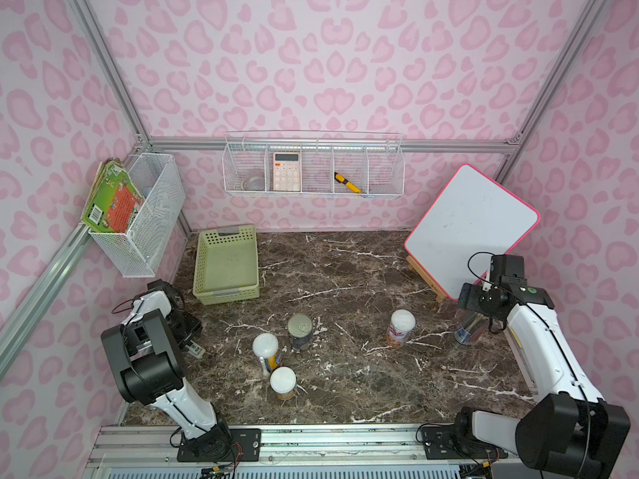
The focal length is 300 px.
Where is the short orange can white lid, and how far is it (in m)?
(283, 379), 0.787 m
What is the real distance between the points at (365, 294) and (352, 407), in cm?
36.4
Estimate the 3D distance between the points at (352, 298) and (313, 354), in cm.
23.7
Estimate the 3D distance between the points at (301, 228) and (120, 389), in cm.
90.4
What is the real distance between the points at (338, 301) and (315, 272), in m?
0.146
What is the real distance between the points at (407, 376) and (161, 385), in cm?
65.1
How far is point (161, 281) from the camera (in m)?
0.801
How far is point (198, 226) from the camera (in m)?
1.264
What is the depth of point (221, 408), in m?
0.811
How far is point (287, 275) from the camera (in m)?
1.093
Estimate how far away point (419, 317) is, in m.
0.981
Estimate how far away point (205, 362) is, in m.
0.892
